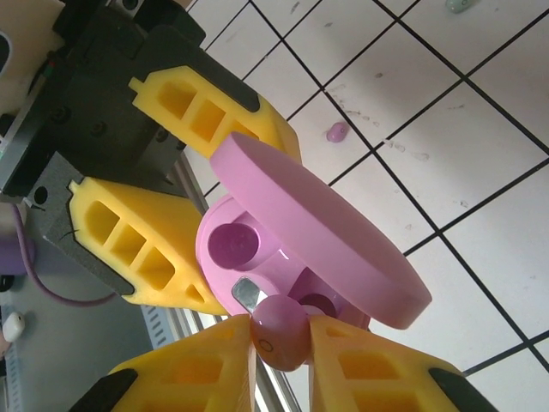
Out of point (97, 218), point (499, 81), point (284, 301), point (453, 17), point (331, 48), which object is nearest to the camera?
point (284, 301)

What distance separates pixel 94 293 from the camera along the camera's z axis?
1.715 feet

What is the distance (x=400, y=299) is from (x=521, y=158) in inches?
10.88

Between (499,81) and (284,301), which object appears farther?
(499,81)

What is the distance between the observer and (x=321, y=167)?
36.0cm

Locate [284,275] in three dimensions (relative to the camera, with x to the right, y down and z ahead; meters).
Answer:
(0.003, 0.019, 0.100)

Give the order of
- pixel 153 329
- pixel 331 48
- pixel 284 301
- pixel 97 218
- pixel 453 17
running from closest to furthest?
pixel 284 301, pixel 97 218, pixel 453 17, pixel 331 48, pixel 153 329

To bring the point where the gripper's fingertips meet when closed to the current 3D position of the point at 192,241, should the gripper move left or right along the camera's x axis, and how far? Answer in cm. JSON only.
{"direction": "left", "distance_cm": 3.0}

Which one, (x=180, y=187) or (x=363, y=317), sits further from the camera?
(x=180, y=187)

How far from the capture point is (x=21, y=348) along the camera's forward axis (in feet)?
2.019

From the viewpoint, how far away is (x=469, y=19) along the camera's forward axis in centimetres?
30.9

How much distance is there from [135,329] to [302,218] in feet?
1.569

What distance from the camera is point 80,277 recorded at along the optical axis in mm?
550

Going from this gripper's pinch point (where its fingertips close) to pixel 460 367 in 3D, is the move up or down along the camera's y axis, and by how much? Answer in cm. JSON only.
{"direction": "down", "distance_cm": 8.9}

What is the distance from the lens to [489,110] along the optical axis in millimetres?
286

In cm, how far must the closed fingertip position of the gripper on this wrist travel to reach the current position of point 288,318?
1.3

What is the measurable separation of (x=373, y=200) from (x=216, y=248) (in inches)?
9.65

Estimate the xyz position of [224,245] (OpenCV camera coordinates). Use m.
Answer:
(-0.016, 0.011, 0.109)

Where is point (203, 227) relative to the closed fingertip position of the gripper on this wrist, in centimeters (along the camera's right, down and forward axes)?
(-2.4, -2.9, 1.3)

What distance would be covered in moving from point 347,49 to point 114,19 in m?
0.319

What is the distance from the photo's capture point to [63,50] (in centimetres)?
11.1

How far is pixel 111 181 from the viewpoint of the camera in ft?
0.379

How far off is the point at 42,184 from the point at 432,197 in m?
0.285

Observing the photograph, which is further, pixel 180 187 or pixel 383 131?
pixel 180 187

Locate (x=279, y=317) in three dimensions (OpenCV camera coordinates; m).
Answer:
(0.001, 0.026, 0.083)

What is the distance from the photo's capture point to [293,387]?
1.081 ft

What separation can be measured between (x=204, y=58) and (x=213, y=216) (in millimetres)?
47
